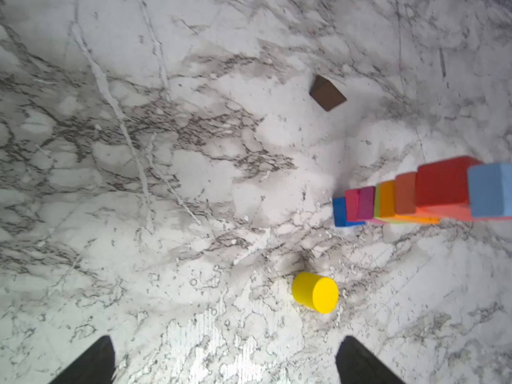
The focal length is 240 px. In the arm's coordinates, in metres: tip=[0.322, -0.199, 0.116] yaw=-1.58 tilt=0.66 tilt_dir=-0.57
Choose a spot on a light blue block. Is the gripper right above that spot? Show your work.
Light blue block: pixel (508, 188)
Going straight down, the gripper lands at: (170, 289)
Offset right in the picture ~ 0.161 m
Offset up in the picture ~ 0.065 m
Picture right, in the arm's axes = (cos(yaw), sin(yaw)) = (cos(-1.58), sin(-1.58)) = (-0.009, -1.000)
Picture up, in the arm's axes = (-sin(yaw), cos(yaw)) = (1.000, -0.009)
Move = offset right * picture right + offset up * picture up = 0.161 * (-0.009, -1.000) + 0.065 * (1.000, -0.009) = (0.064, -0.162) m
Target = tip + move = (0.322, -0.199) + (0.064, -0.162) = (0.386, -0.361) m
Length of the move = sqrt(0.064**2 + (-0.162)**2) = 0.174 m
Lined up (within 0.02 m)? 0.174 >= 0.02, so no
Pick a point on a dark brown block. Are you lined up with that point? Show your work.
Dark brown block: pixel (325, 93)
Going straight down, the gripper lands at: (170, 289)
Offset right in the picture ~ 0.151 m
Offset up in the picture ~ 0.175 m
Picture right, in the arm's axes = (cos(yaw), sin(yaw)) = (cos(-1.58), sin(-1.58)) = (-0.009, -1.000)
Picture up, in the arm's axes = (-sin(yaw), cos(yaw)) = (1.000, -0.009)
Move = offset right * picture right + offset up * picture up = 0.151 * (-0.009, -1.000) + 0.175 * (1.000, -0.009) = (0.174, -0.153) m
Target = tip + move = (0.322, -0.199) + (0.174, -0.153) = (0.496, -0.352) m
Length of the move = sqrt(0.174**2 + (-0.153)**2) = 0.232 m
Lined up (within 0.02 m)? 0.232 >= 0.02, so no
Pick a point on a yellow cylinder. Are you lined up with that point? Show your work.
Yellow cylinder: pixel (315, 289)
Going straight down, the gripper lands at: (170, 289)
Offset right in the picture ~ 0.119 m
Offset up in the picture ~ -0.004 m
Picture right, in the arm's axes = (cos(yaw), sin(yaw)) = (cos(-1.58), sin(-1.58)) = (-0.009, -1.000)
Picture up, in the arm's axes = (-sin(yaw), cos(yaw)) = (1.000, -0.009)
Move = offset right * picture right + offset up * picture up = 0.119 * (-0.009, -1.000) + (-0.004) * (1.000, -0.009) = (-0.005, -0.119) m
Target = tip + move = (0.322, -0.199) + (-0.005, -0.119) = (0.317, -0.318) m
Length of the move = sqrt((-0.005)**2 + (-0.119)**2) = 0.119 m
Lined up (within 0.02 m)? 0.119 >= 0.02, so no
